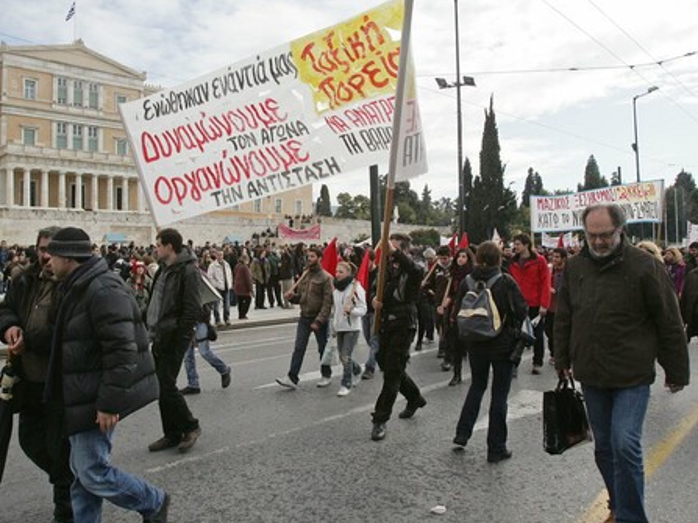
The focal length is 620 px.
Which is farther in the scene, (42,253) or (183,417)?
(183,417)

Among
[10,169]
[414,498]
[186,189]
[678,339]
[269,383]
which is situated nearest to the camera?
[678,339]

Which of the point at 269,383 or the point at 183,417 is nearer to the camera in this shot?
the point at 183,417

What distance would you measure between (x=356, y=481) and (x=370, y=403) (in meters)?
2.43

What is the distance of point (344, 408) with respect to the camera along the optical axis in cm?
665

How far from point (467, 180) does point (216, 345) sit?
60145 mm

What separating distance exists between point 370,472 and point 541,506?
1.21 meters

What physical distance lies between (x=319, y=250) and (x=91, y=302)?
4.82 meters

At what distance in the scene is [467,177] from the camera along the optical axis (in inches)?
2707

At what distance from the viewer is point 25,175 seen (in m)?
59.0

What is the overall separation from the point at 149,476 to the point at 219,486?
1.97ft

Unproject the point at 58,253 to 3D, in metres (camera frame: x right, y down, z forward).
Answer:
(-1.49, -0.04, 3.13)

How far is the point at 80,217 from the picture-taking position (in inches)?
1808

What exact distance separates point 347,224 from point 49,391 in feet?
202

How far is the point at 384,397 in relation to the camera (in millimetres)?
5536

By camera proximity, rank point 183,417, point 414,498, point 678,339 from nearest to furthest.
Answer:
point 678,339 → point 414,498 → point 183,417

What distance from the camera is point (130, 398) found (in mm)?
3088

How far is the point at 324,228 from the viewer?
201 feet

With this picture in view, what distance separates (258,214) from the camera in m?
76.3

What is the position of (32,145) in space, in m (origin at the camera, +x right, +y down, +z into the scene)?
(-31.39, -11.44, 60.15)

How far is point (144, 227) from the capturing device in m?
49.8

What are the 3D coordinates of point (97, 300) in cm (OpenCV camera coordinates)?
(-126, 20, 307)

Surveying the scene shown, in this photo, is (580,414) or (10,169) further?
(10,169)
